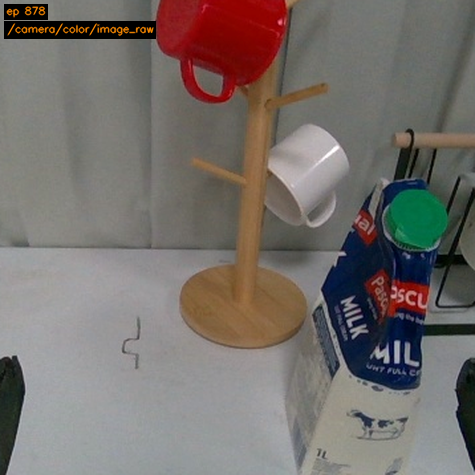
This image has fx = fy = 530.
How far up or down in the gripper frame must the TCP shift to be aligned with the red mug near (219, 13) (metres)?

0.031 metres up

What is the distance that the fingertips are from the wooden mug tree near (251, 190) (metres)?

0.363 metres

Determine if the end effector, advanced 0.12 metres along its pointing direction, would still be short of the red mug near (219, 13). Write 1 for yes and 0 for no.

1

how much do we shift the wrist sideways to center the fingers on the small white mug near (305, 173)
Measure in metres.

0.099 metres to the right

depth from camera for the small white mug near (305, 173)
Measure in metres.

0.456 metres

